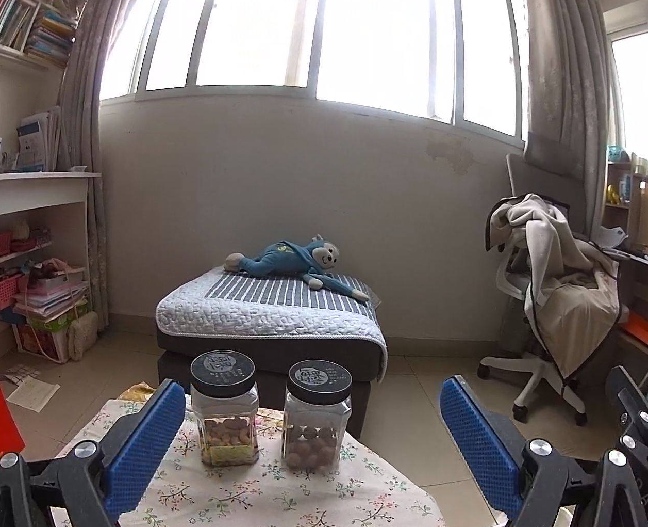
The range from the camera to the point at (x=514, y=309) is 53.3 inches.
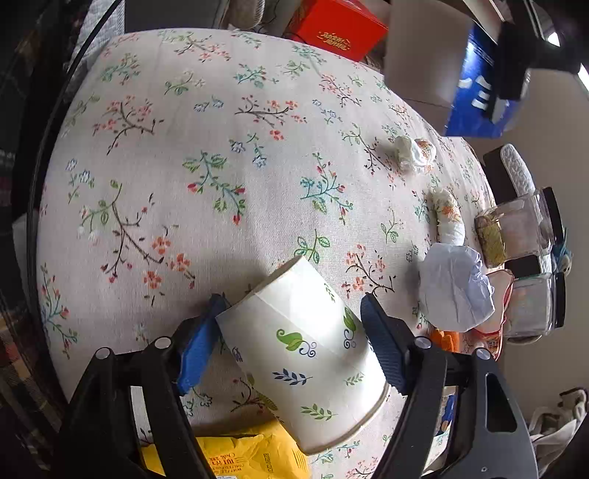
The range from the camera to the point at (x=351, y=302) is 6.9 inches.
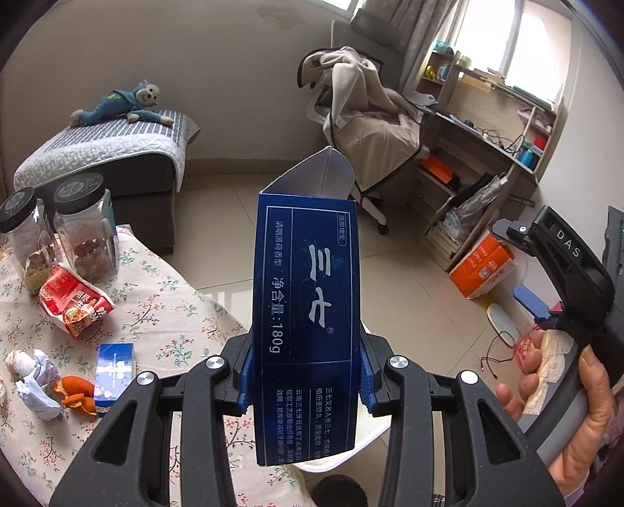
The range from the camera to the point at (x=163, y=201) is 22.2 inches.
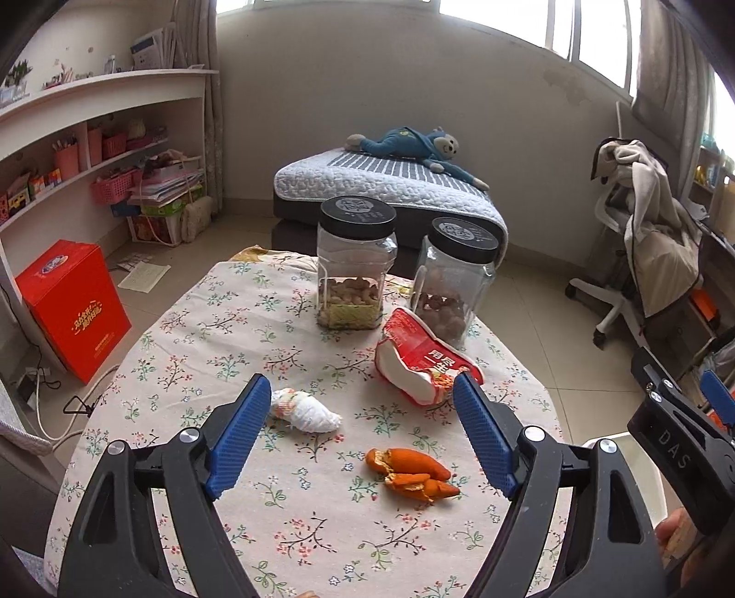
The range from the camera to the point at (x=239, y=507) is 7.6 inches.
